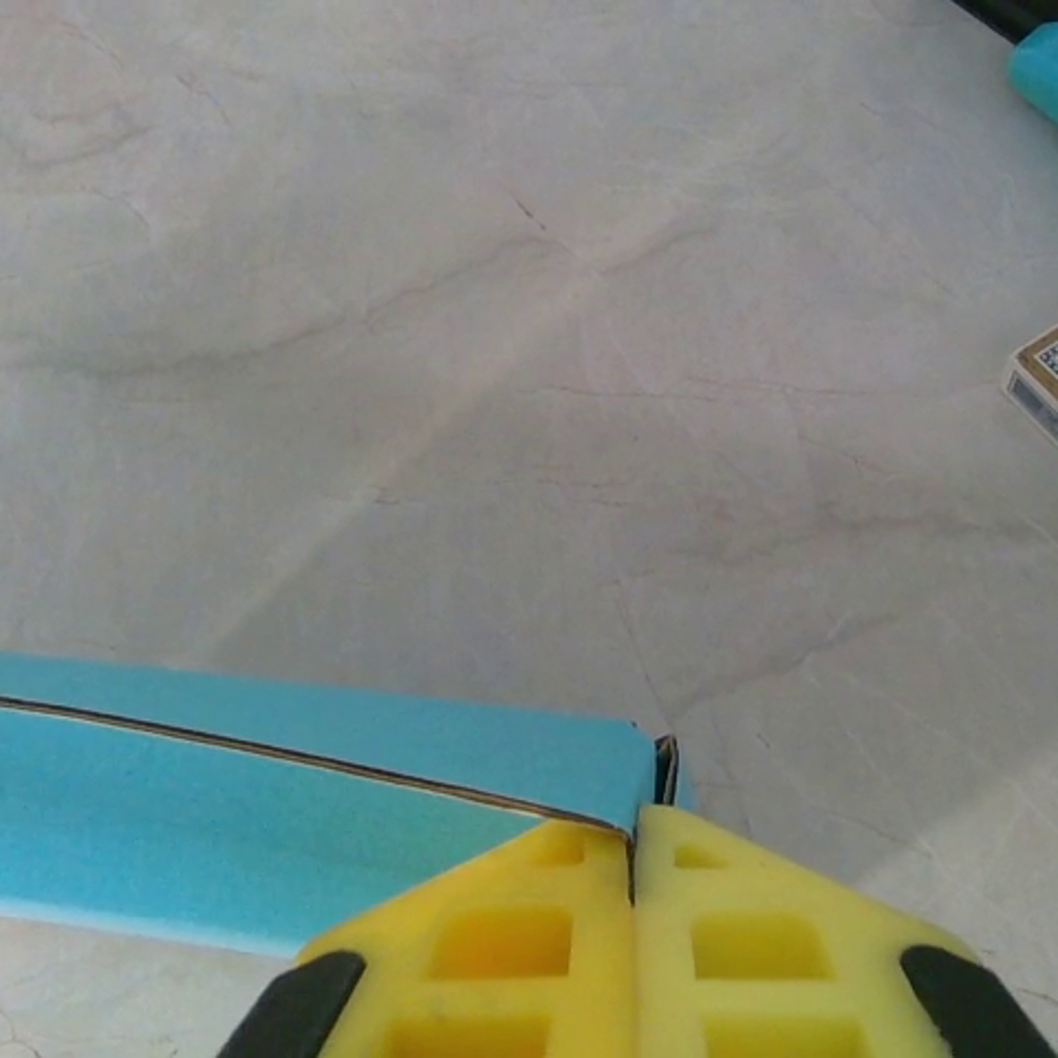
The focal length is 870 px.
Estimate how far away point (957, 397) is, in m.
0.245
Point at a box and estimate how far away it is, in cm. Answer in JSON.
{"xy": [188, 805], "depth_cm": 9.8}
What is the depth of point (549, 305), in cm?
28.8
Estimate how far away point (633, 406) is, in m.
0.267
